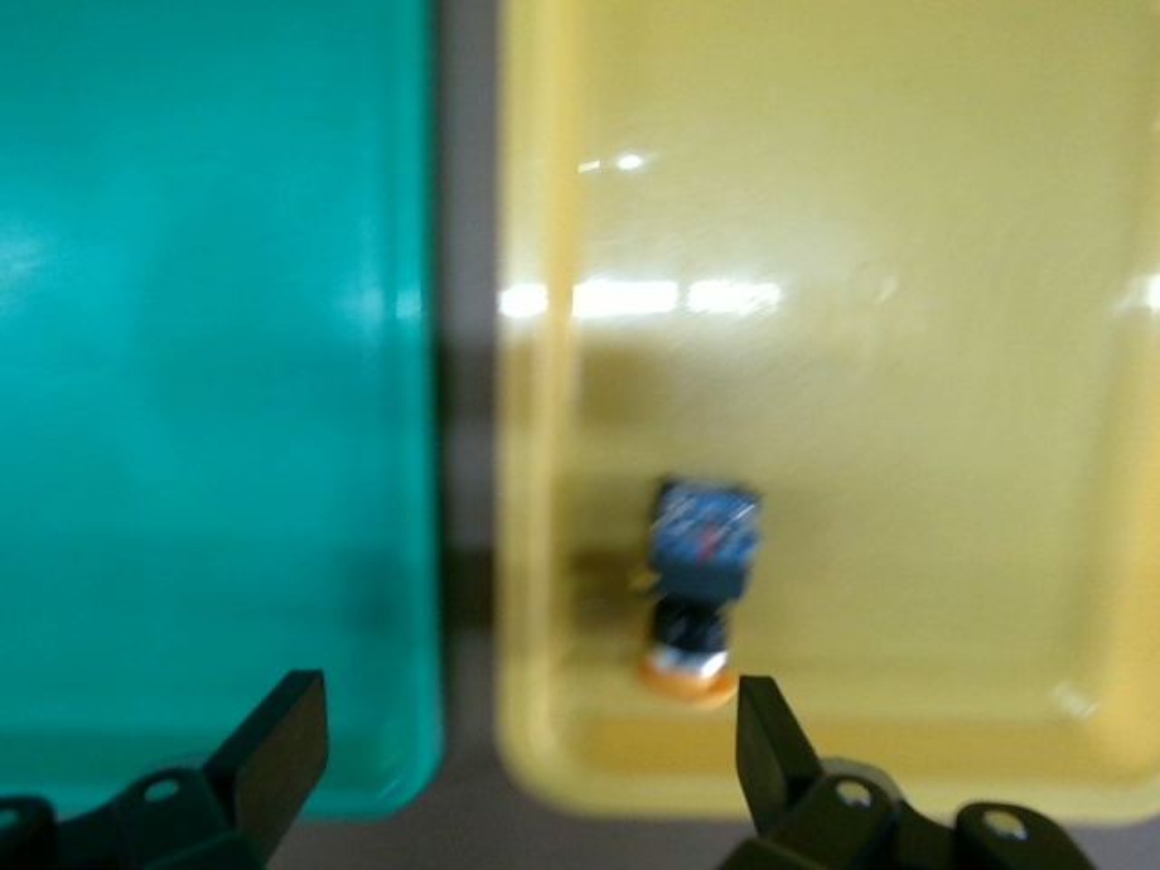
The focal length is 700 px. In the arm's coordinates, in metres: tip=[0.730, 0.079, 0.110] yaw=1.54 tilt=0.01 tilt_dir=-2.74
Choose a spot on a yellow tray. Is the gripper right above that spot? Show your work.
Yellow tray: pixel (831, 249)
Spot straight below the gripper: (553, 573)
Offset right in the picture ≈ 0.103 m
Offset up in the picture ≈ 0.117 m
Picture right, in the arm's axes = (cos(yaw), sin(yaw)) = (cos(1.54), sin(1.54)) = (0.031, 1.000)
Picture up, in the arm's axes = (-sin(yaw), cos(yaw)) = (-1.000, 0.031)
Move = offset right × picture right + offset up × picture up = 0.103 × (0.031, 1.000) + 0.117 × (-1.000, 0.031) = (-0.114, 0.107) m
Target = tip + move = (0.730, 0.079) + (-0.114, 0.107) = (0.616, 0.186) m
Length of the move = √((-0.114)² + 0.107²) = 0.156 m
Lined up (within 0.02 m)? 0.156 ≥ 0.02, so no
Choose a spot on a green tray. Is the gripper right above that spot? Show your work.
Green tray: pixel (220, 481)
Spot straight below the gripper: (553, 573)
Offset right in the picture ≈ -0.129 m
Offset up in the picture ≈ 0.033 m
Picture right, in the arm's axes = (cos(yaw), sin(yaw)) = (cos(1.54), sin(1.54)) = (0.031, 1.000)
Picture up, in the arm's axes = (-sin(yaw), cos(yaw)) = (-1.000, 0.031)
Move = offset right × picture right + offset up × picture up = -0.129 × (0.031, 1.000) + 0.033 × (-1.000, 0.031) = (-0.037, -0.128) m
Target = tip + move = (0.730, 0.079) + (-0.037, -0.128) = (0.693, -0.049) m
Length of the move = √((-0.037)² + (-0.128)²) = 0.133 m
Lined up (within 0.02 m)? 0.133 ≥ 0.02, so no
